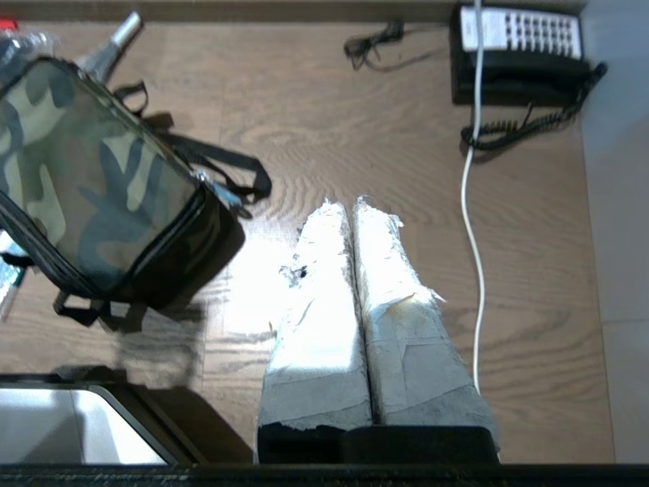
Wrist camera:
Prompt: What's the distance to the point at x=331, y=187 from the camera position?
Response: It's 73 cm away.

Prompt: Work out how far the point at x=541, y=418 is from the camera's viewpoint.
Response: Roughly 66 cm.

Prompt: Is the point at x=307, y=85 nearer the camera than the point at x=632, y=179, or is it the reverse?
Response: The point at x=632, y=179 is in front.

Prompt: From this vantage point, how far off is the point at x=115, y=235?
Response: About 53 cm from the camera.

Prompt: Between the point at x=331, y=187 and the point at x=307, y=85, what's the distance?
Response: Approximately 19 cm.

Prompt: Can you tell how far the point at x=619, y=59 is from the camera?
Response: The point at x=619, y=59 sits about 65 cm away.

